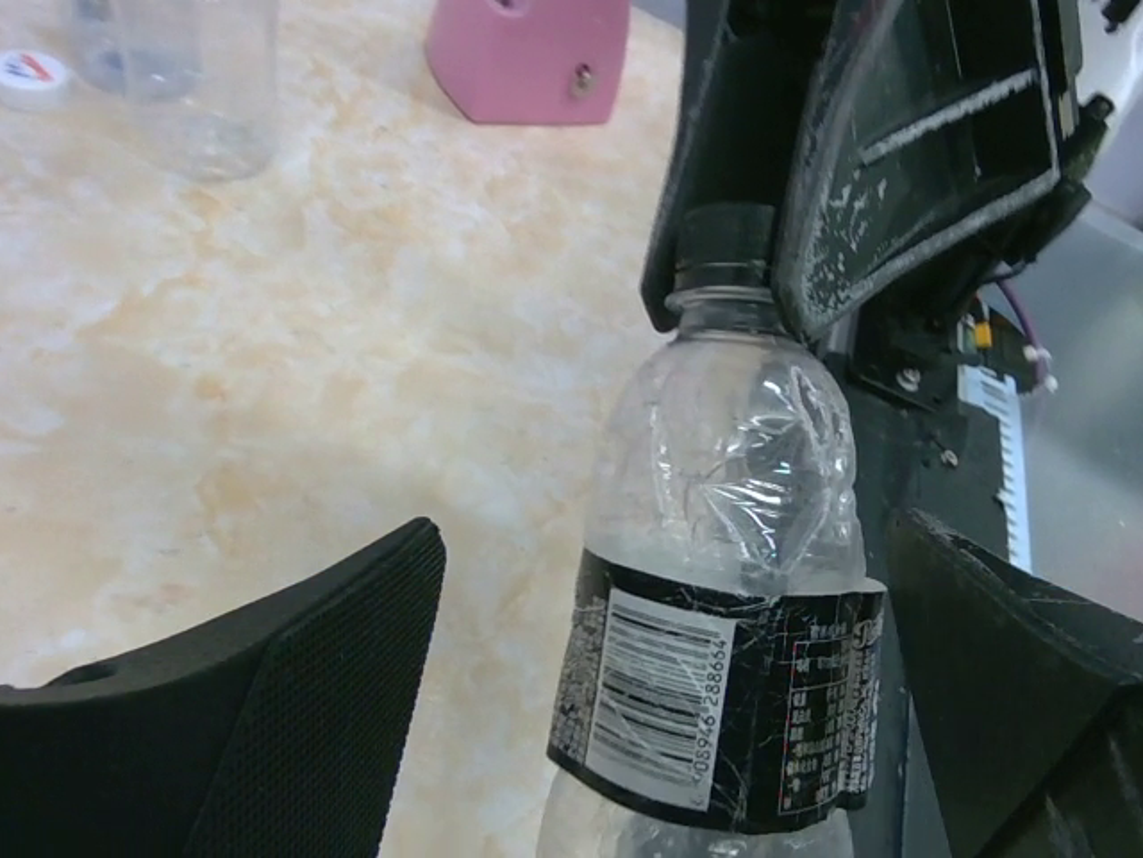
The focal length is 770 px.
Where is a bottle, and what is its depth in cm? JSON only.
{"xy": [718, 674], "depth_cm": 12.5}
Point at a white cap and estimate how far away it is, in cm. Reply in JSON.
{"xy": [25, 72], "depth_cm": 35.2}
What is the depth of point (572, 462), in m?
0.343
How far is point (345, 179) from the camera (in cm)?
40.2
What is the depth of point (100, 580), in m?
0.248
